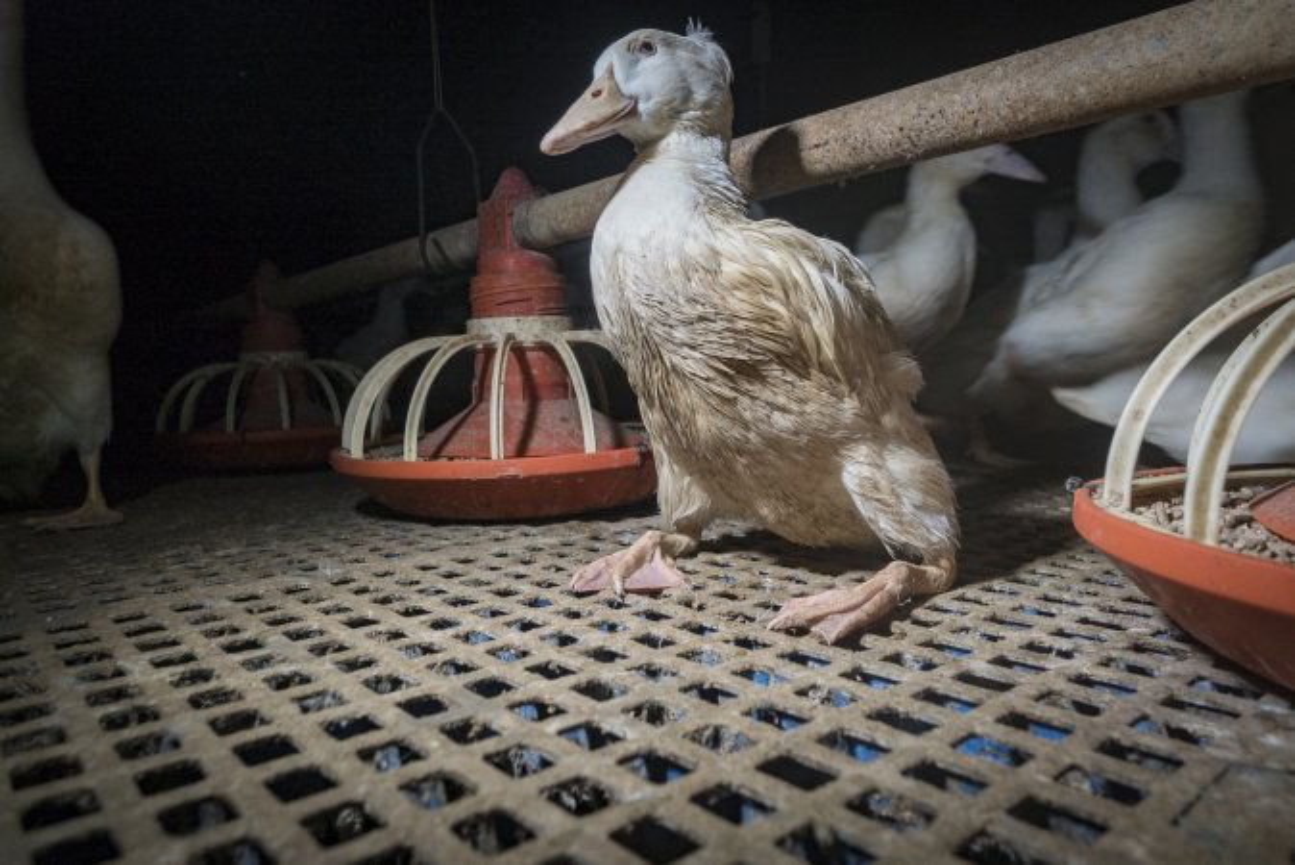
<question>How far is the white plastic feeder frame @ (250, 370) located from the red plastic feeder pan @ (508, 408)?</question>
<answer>My estimate is 0.66 m.</answer>
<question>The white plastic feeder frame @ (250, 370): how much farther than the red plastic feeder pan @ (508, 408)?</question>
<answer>Roughly 0.45 m.</answer>
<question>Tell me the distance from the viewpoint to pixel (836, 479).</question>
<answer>0.71 m or so.</answer>
